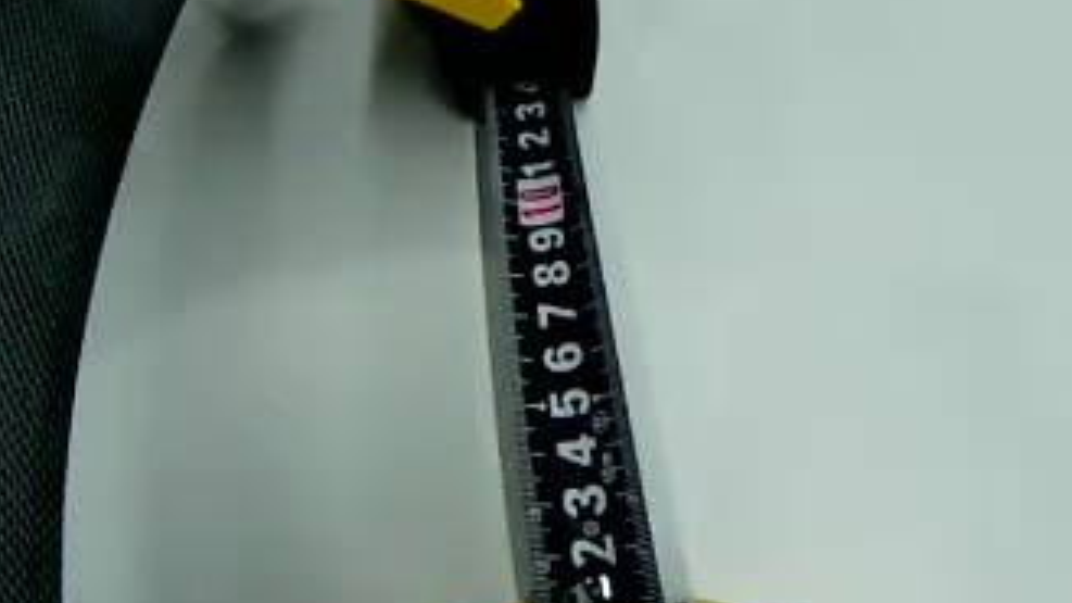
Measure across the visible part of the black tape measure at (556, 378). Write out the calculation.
Real size ≈ 2.4 cm
Edge pixels: (501, 389), (616, 367)
Size in the image = √((616 − 501)² + (389 − 367)²) = 117 px
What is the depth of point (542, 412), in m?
0.134
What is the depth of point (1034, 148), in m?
0.181
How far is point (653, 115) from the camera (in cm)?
18.9
